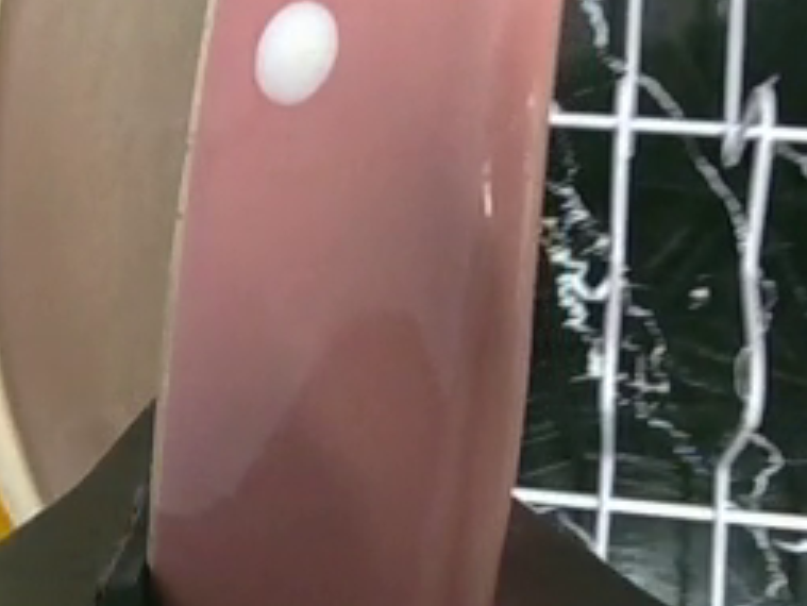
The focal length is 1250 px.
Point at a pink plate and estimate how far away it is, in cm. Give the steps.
Position in the image: (355, 259)
Opposite edges: (187, 181), (536, 220)
Span in the image = √((536 − 187)² + (220 − 181)²) = 351 px
Actual span ≈ 2.2 cm
Distance from the camera = focal length × actual span ÷ span in the image = 1250 × 2.2 ÷ 351 = 7.8 cm
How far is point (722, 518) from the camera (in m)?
0.35
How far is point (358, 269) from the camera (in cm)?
7.5
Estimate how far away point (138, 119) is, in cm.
21.9
